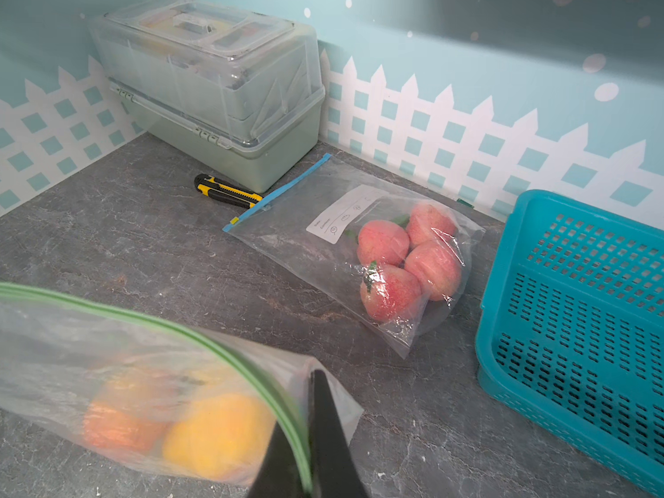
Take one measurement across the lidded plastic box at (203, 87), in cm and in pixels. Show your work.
True size: about 44.2 cm
Edge pixels: (101, 62), (319, 117)
Size in pixels = sqrt((319 - 101)^2 + (117 - 62)^2) = 225 px
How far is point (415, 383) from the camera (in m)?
0.36
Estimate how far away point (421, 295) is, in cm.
36.5
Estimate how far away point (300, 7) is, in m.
0.55
